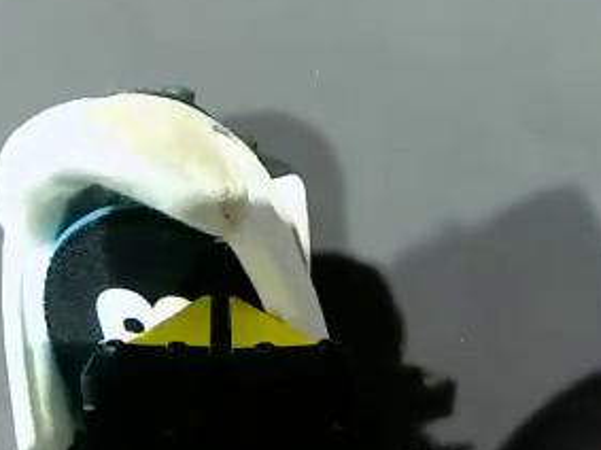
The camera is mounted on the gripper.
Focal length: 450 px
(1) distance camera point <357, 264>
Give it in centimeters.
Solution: 19 centimeters
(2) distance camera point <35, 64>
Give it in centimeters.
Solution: 18 centimeters
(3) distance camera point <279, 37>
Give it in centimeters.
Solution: 19 centimeters
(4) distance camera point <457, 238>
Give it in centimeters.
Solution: 19 centimeters
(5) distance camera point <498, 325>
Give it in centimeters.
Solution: 19 centimeters
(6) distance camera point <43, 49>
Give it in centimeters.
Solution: 18 centimeters
